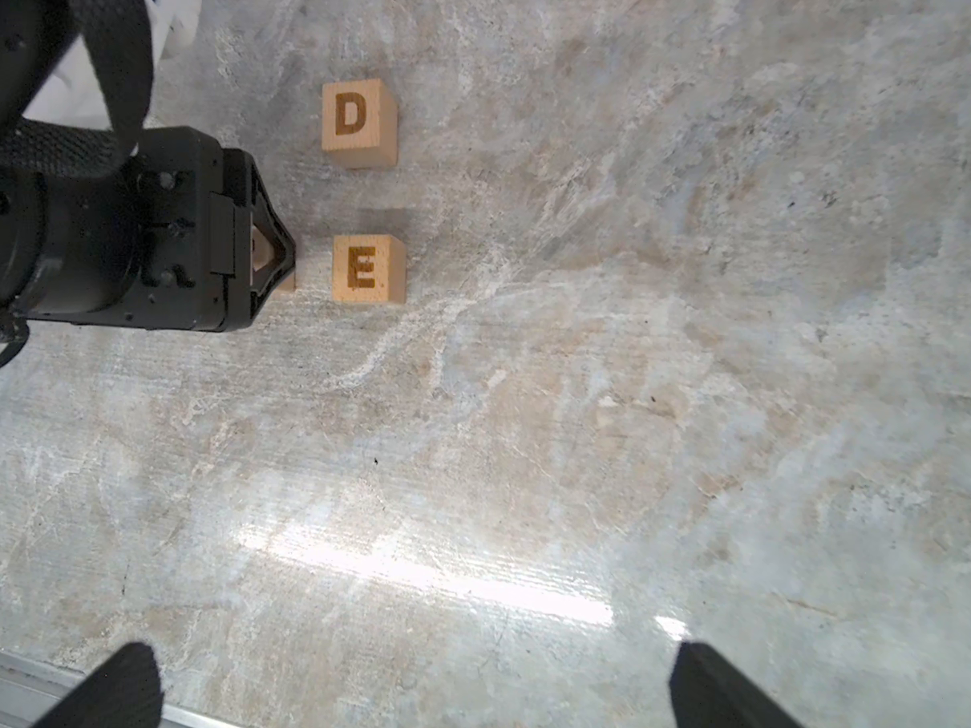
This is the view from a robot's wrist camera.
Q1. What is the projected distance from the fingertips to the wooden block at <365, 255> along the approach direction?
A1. 19.0 centimetres.

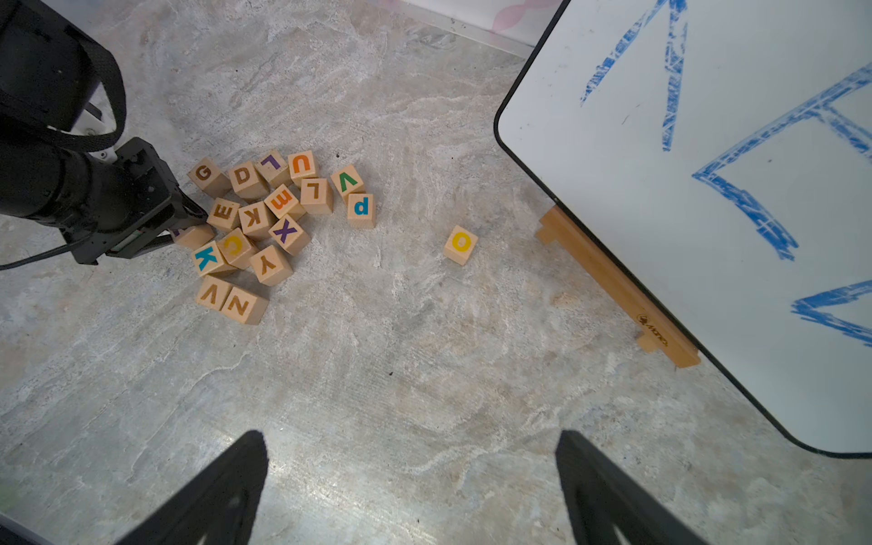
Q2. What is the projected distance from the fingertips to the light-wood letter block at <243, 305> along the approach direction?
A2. 21.5 centimetres.

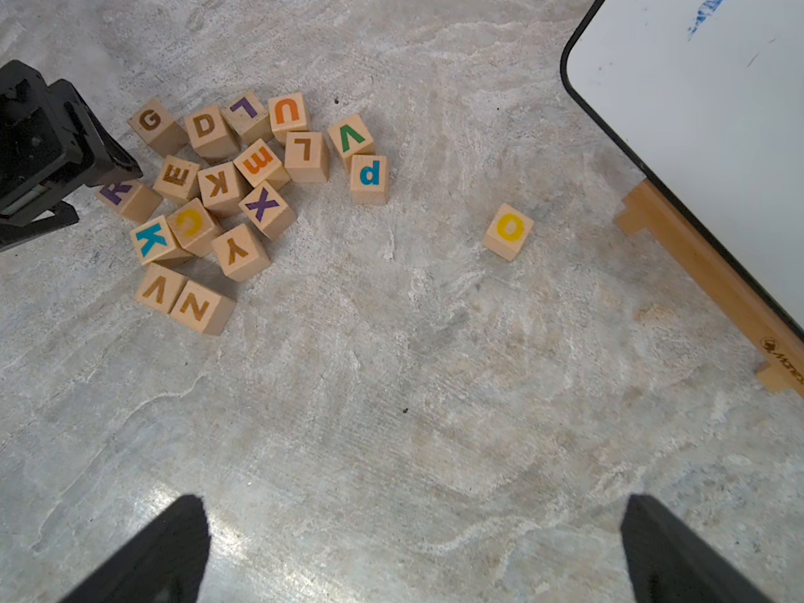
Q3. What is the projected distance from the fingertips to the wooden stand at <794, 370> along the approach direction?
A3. 17.8 centimetres.

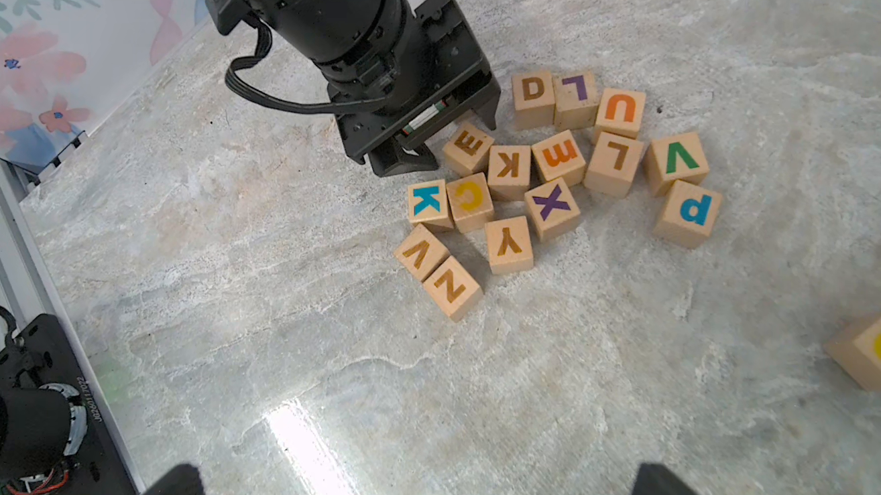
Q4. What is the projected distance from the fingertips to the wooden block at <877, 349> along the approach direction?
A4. 13.5 centimetres.

